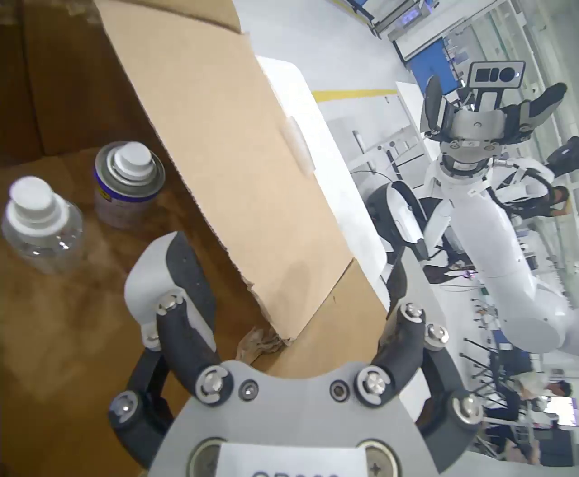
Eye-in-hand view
Query: what's the real distance point [327, 328] to the metal can near [129, 180]
Answer in a sentence.
Result: Point [327, 328] and the metal can near [129, 180] are 174 millimeters apart.
Query: Which one is farther, camera-wise: point [79, 215] or point [455, 62]? Answer in a sentence.
Result: Checking point [79, 215] against point [455, 62], the farther from the camera turns out to be point [455, 62].
Query: If I'm looking through this camera, how far away is the metal can near [129, 180]? Answer in a sentence.
Result: The photo places the metal can near [129, 180] at a depth of 142 millimeters.
